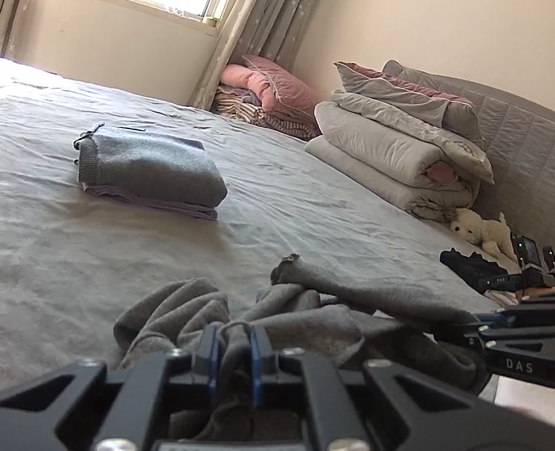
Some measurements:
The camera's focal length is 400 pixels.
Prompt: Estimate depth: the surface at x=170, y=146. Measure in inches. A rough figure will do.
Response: approximately 21 inches

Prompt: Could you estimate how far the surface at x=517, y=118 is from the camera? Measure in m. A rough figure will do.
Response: approximately 1.51 meters

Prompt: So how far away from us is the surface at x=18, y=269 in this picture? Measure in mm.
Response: approximately 264 millimeters

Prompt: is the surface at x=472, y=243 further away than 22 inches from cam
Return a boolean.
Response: true

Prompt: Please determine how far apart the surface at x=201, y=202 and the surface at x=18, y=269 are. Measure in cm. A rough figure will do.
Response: approximately 28 centimeters

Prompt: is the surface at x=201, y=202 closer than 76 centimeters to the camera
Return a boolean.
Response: true

